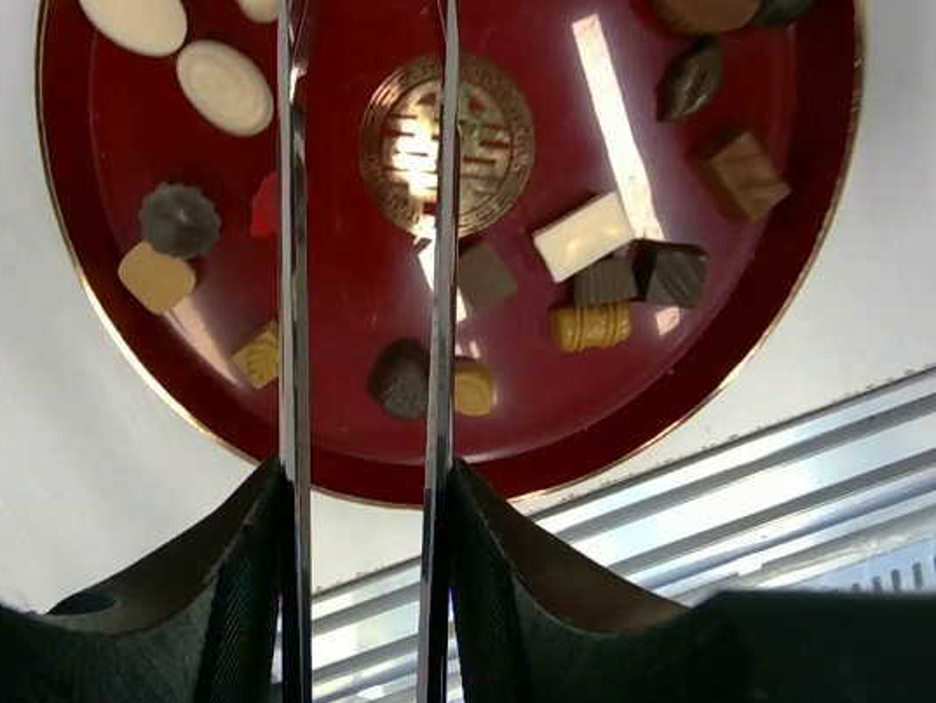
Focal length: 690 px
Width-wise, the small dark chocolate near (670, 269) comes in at 1.1 inches.
